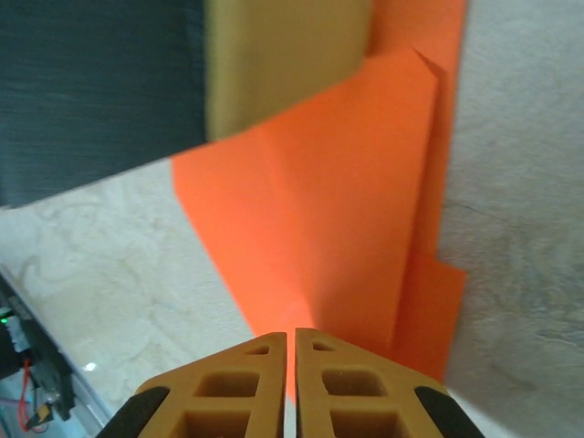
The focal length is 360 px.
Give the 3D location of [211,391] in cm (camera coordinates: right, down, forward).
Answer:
(-1.6, 3.5, 7.1)

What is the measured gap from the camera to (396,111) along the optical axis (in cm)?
7.9

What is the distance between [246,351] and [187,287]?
0.084m

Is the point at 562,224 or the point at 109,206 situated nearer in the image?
the point at 562,224

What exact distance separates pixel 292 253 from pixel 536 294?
63 mm

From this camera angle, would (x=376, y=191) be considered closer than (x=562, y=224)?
No

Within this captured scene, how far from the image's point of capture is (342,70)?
0.069 meters

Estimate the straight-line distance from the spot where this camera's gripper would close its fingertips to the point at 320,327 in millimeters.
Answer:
19

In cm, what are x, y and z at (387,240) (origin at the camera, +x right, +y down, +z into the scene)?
(2.4, 0.6, 8.9)

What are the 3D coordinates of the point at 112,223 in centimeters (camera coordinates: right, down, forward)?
(-9.2, 0.3, 18.6)

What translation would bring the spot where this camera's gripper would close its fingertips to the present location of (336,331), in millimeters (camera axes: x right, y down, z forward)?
(13, 0, 14)

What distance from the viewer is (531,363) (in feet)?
0.248

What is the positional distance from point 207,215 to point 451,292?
0.285 ft

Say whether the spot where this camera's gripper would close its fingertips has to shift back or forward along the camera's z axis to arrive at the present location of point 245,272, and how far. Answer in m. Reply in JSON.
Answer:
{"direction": "forward", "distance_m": 0.034}

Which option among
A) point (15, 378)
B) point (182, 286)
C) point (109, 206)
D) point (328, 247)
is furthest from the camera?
point (15, 378)

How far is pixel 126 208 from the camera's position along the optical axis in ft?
0.567

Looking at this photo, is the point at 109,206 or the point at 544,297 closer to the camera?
the point at 544,297

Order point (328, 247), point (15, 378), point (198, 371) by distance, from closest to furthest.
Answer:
1. point (198, 371)
2. point (328, 247)
3. point (15, 378)

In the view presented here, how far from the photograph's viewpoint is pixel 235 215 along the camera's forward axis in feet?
0.405

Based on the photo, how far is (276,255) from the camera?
11.6 centimetres

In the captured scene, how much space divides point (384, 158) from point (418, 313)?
3.9 cm

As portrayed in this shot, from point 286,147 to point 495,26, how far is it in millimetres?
55

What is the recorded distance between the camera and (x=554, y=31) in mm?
61

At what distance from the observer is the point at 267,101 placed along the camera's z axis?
0.057 m

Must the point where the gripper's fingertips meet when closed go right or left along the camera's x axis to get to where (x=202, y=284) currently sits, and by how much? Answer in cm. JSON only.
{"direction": "left", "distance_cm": 3.7}

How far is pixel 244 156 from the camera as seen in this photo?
114mm

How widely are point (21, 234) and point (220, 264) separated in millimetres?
264
